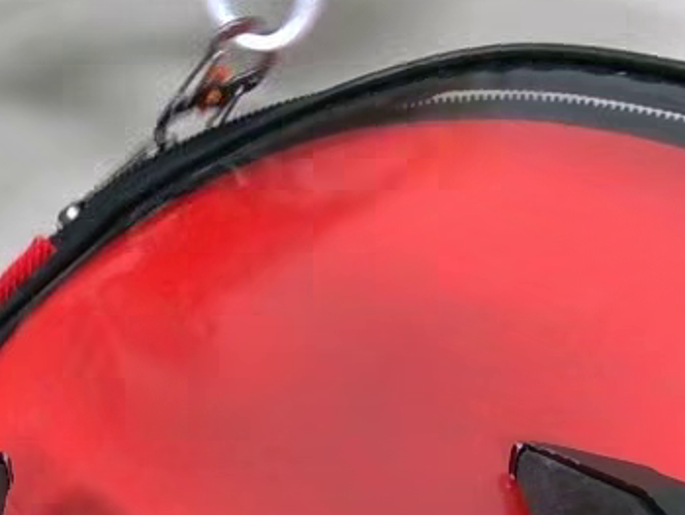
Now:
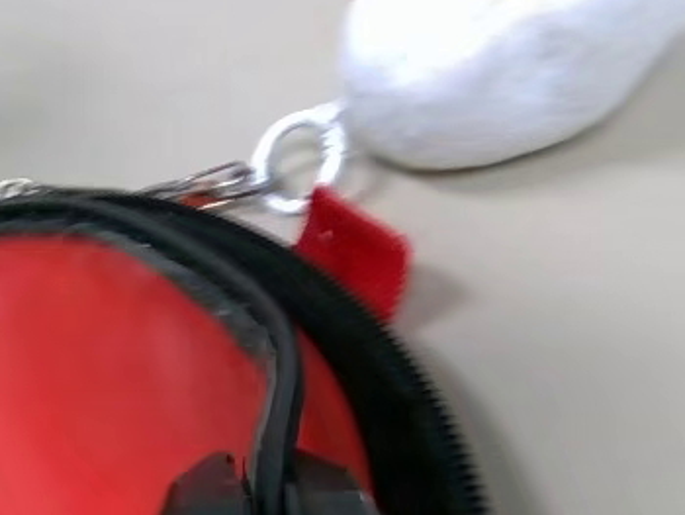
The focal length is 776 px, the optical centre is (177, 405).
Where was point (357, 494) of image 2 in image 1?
on the gripper
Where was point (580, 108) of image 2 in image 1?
out of view
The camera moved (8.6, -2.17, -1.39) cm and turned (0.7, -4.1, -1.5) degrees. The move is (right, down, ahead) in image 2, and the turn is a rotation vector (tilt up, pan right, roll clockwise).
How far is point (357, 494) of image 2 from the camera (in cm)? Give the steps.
Match in image 1: it moves with the camera, so can't triangulate
Depth by eye: about 7.7 cm
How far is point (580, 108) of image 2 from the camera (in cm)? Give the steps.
Match in image 1: out of view, so can't triangulate
Depth by eye: about 15.7 cm
